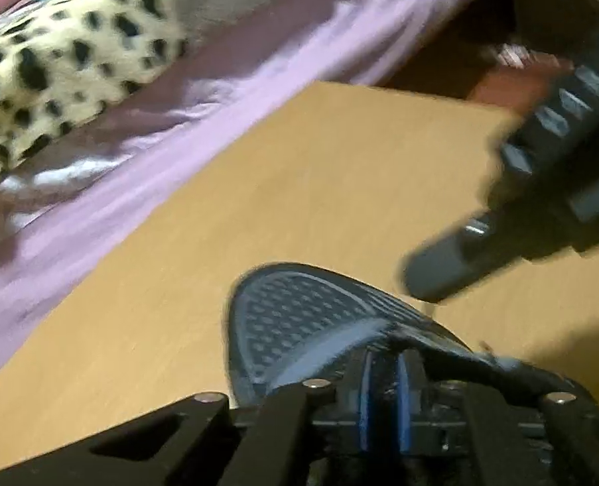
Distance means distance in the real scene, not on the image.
The direct distance between the spot at (245,125) and the spot at (378,281) works out to 12 in.
The spot at (289,152) lies at roughly 17 in from the camera.
Checking the spot at (489,292) against the spot at (245,125), the one with less depth is the spot at (489,292).
The distance from the camera to the spot at (170,122) is 21 in.
